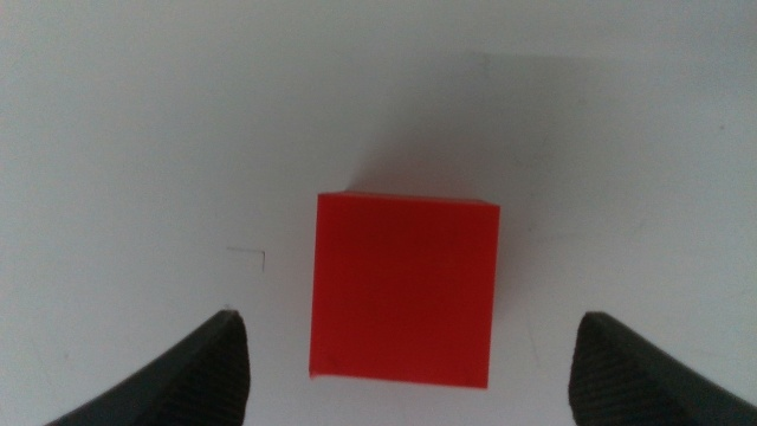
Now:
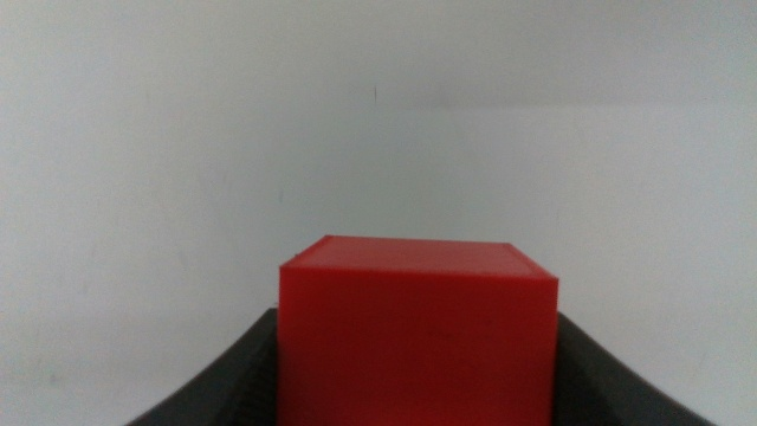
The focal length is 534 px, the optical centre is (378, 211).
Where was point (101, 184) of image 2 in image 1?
out of view
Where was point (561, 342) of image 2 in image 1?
on the gripper
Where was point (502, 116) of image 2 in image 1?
hidden
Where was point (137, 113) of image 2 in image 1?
out of view
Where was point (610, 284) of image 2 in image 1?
out of view
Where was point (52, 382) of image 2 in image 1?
out of view
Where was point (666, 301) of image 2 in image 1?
out of view
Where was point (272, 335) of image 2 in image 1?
on the gripper
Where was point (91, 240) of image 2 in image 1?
out of view
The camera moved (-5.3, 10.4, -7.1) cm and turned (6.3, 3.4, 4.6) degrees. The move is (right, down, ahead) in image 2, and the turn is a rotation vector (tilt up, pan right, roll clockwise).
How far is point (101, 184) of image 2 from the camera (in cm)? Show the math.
Same point in image 1: out of view, so can't triangulate
Estimated depth ≈ 26.3 cm
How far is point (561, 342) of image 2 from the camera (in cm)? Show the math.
Same point in image 1: it moves with the camera, so can't triangulate
Estimated depth ≈ 10.1 cm
